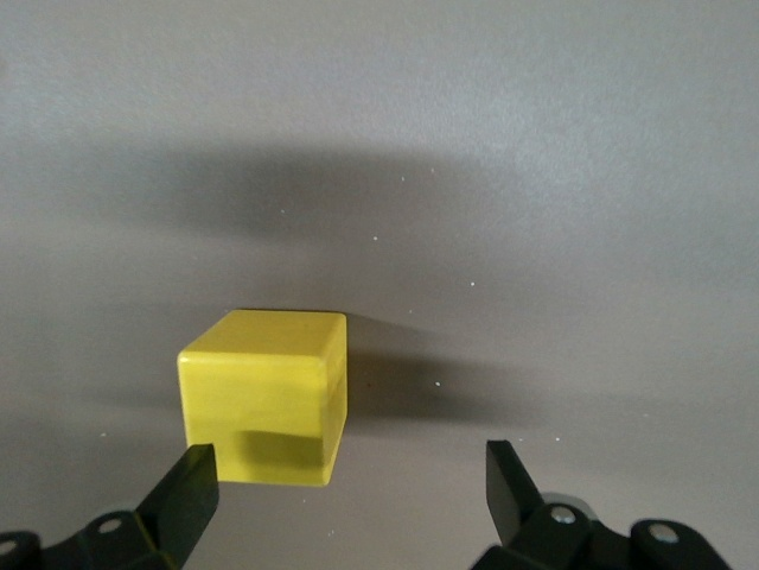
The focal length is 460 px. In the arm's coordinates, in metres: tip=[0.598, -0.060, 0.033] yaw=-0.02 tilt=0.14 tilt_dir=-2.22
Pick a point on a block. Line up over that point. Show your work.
Block: at (262, 377)
Where the gripper would land: (364, 400)
Gap right in the picture: about -0.029 m
Gap up in the picture: about 0.031 m
Picture right, in the arm's axes = (cos(yaw), sin(yaw)) = (cos(-0.02), sin(-0.02)) = (1.000, -0.020)
Picture up, in the arm's axes = (-sin(yaw), cos(yaw)) = (0.020, 1.000)
Move = gap right * picture right + gap up * picture up = -0.029 * (1.000, -0.020) + 0.031 * (0.020, 1.000) = (-0.028, 0.032) m
New position = tip + move = (0.598, -0.060) + (-0.028, 0.032) = (0.570, -0.028) m
Length of the move = sqrt((-0.028)^2 + 0.032^2) = 0.043 m
Lined up before the move (within 0.02 m)? 0.043 >= 0.02, so no
